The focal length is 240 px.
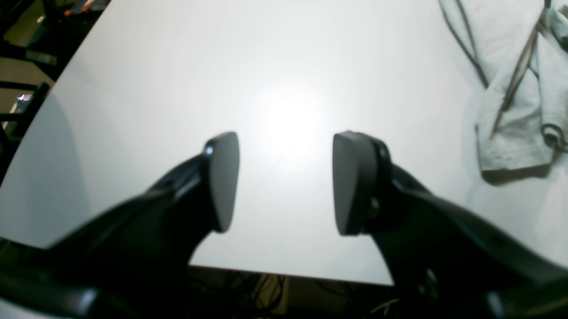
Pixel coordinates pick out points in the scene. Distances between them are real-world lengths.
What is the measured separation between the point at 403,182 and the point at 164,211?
7.2 centimetres

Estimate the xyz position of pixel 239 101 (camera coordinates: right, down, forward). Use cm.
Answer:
(-5.6, -7.0, 27.8)

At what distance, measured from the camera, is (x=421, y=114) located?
9.19 inches

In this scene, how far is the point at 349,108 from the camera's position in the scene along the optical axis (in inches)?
9.86

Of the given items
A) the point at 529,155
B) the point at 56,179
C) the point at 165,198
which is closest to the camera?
the point at 165,198

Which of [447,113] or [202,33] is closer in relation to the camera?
[447,113]

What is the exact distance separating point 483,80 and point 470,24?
64 mm

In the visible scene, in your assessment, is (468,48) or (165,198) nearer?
(165,198)

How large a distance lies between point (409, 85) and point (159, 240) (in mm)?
266

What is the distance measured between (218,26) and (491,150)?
14.25 inches

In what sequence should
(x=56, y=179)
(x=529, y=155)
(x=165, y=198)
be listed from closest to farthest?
(x=165, y=198), (x=529, y=155), (x=56, y=179)

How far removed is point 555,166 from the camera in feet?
0.627

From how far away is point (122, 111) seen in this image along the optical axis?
0.303 meters

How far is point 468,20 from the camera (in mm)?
254

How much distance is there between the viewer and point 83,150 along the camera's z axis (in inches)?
11.18

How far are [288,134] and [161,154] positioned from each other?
14.1cm

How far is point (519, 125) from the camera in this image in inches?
7.95

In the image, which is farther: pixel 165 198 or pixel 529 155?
pixel 529 155

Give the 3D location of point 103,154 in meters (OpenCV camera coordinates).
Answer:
(-0.214, -0.009, 0.276)

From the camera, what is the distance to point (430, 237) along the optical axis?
2.56 inches

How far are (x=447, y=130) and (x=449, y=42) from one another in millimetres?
118

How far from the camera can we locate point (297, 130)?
249 millimetres

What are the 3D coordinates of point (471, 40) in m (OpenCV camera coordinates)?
(0.191, -0.128, 0.250)
